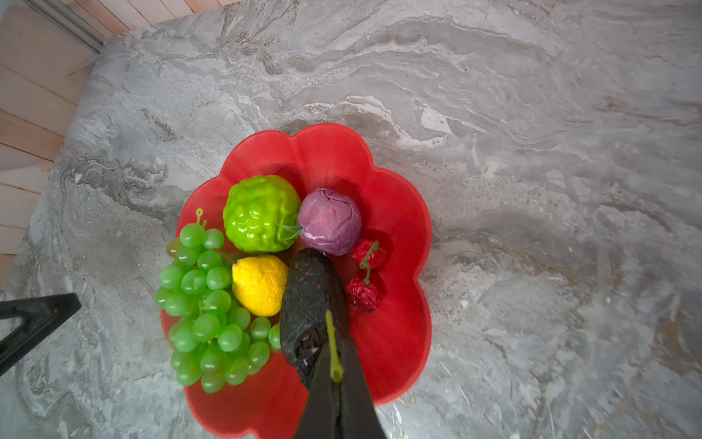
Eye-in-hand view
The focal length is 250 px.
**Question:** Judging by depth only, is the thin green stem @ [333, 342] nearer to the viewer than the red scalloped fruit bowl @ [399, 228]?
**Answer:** yes

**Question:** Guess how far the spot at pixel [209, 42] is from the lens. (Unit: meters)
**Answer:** ~0.401 meters

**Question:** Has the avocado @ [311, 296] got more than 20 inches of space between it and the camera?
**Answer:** no

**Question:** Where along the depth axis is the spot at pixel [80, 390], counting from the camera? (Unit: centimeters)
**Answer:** ~31.3 centimeters

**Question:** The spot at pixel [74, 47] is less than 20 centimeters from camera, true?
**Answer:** no

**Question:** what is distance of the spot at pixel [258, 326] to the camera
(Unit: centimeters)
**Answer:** ~21.4 centimeters

